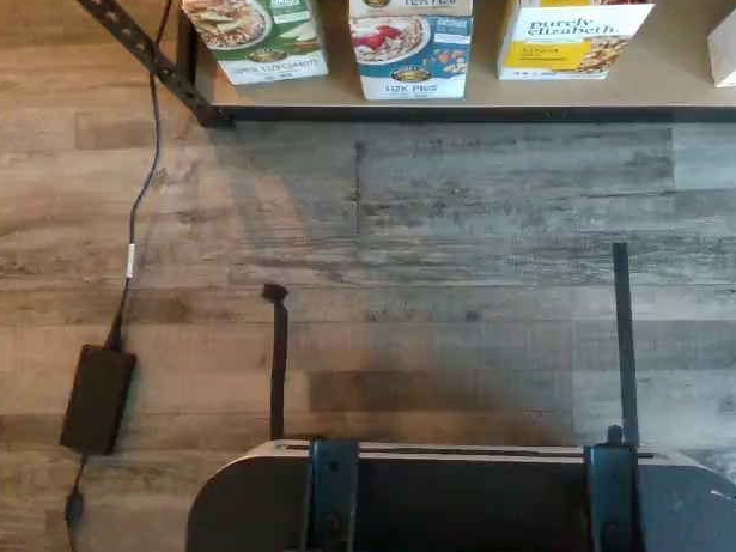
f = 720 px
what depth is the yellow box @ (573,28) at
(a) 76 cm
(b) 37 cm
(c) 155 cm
a
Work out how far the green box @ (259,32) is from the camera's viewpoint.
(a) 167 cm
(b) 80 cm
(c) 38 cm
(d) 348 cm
b
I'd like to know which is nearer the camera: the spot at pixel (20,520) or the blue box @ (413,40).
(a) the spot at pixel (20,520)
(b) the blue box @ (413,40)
b
